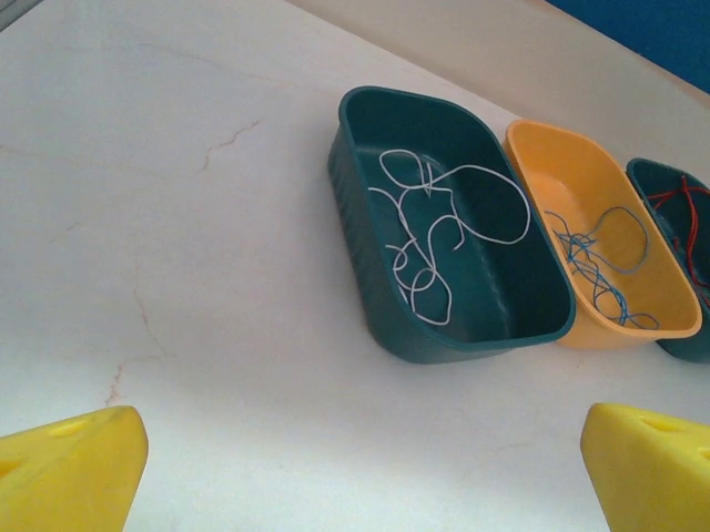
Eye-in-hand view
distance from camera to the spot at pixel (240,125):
15.1 in
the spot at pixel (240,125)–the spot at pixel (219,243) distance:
5.0 in
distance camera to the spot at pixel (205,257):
12.1 in
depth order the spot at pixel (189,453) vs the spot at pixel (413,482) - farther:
The spot at pixel (413,482)
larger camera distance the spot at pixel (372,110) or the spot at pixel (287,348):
The spot at pixel (372,110)
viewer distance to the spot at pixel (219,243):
12.5 in
